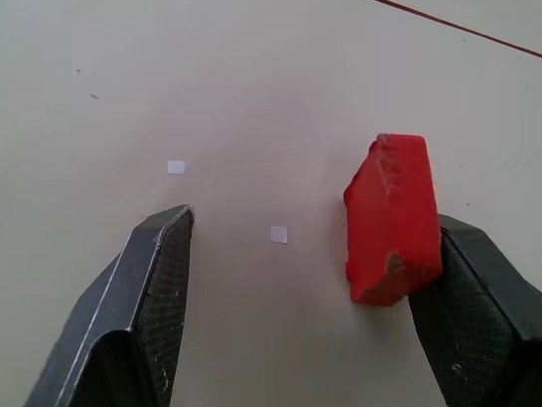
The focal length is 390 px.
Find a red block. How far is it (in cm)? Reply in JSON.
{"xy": [393, 215], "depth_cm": 7.5}
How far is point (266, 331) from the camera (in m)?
0.093
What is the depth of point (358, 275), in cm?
9.2
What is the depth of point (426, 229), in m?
0.073
